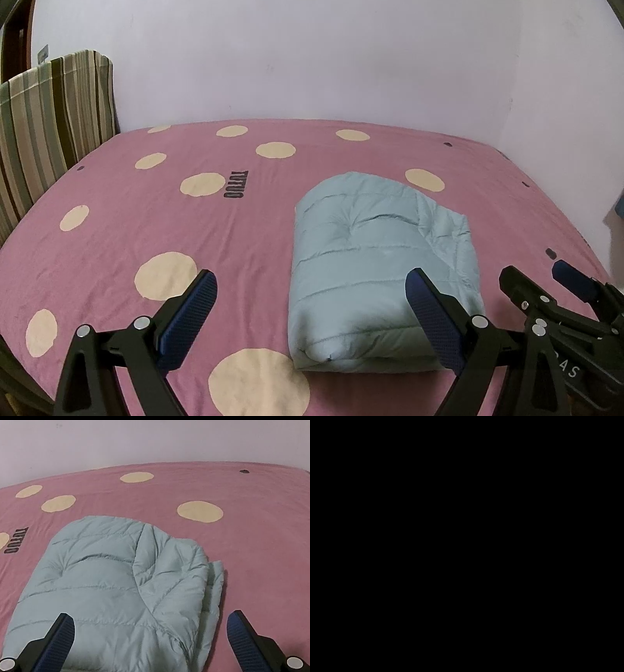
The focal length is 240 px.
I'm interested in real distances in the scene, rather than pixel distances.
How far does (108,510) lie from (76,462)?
1.456 ft

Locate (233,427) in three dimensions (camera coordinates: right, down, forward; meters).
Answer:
(0.329, -0.501, 0.859)

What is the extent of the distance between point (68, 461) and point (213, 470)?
58.2cm

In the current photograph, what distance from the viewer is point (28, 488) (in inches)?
31.93

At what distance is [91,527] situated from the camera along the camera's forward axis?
368 millimetres

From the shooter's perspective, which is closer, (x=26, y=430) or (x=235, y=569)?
(x=235, y=569)

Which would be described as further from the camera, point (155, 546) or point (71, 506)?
point (71, 506)

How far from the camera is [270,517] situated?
20.99 inches

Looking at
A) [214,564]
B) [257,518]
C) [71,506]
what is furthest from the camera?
[71,506]

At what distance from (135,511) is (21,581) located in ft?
1.028

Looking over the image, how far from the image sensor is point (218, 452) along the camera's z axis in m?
0.921

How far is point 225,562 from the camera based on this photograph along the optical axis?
1.312ft

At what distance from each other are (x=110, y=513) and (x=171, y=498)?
0.172 meters

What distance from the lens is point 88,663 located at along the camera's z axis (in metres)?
0.188

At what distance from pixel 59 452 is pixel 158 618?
0.868 meters

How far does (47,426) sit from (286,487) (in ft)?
3.055

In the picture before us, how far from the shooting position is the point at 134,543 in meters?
0.337

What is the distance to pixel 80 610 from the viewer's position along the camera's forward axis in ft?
0.779

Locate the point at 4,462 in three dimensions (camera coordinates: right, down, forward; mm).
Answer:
(-662, -377, 834)

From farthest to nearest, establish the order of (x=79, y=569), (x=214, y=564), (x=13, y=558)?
(x=13, y=558) > (x=214, y=564) > (x=79, y=569)

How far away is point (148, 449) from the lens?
0.895 meters

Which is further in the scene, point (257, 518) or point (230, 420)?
point (230, 420)

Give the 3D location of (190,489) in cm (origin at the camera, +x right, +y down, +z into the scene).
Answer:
(10.7, -16.7, 67.7)
